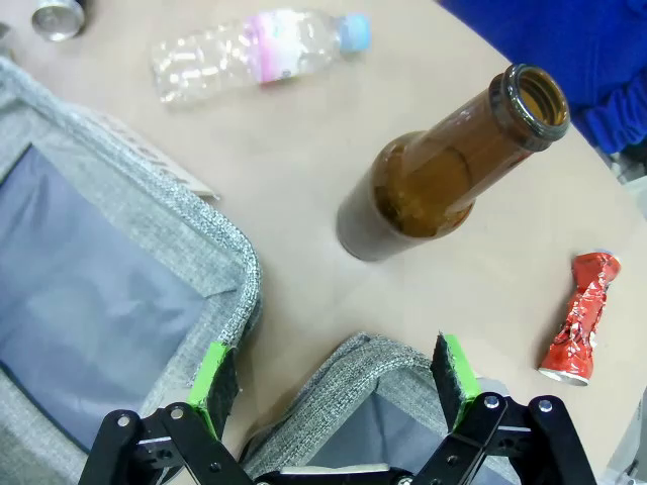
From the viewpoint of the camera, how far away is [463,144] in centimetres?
12.1

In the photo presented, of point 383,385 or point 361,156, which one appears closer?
point 383,385

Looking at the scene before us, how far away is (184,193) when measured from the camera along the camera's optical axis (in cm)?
17.0

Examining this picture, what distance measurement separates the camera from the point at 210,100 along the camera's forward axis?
0.272 metres

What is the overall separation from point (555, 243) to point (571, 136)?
0.131 m

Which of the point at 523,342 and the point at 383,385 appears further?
the point at 523,342

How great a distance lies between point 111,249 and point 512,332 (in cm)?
33.3

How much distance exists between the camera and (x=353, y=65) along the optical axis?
29.4 centimetres

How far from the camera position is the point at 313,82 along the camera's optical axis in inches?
11.26

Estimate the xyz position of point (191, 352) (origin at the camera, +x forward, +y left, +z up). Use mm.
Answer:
(240, 93, -73)

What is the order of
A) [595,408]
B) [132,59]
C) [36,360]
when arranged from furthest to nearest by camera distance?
[595,408], [132,59], [36,360]

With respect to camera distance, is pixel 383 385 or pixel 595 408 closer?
pixel 383 385

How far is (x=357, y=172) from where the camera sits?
282 millimetres

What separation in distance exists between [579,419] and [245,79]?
455mm

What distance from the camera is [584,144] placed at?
33.1 centimetres

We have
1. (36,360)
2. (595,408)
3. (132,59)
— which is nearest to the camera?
(36,360)

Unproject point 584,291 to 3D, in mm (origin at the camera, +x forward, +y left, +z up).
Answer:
(272, -236, -38)

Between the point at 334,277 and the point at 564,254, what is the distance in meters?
0.232

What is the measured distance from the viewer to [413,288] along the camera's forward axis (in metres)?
0.277

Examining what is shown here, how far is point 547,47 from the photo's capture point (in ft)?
1.327

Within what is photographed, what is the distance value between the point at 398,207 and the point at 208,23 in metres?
0.259

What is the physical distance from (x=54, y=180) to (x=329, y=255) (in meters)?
0.234

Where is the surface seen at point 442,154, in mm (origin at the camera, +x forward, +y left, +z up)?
(133, -45, 36)
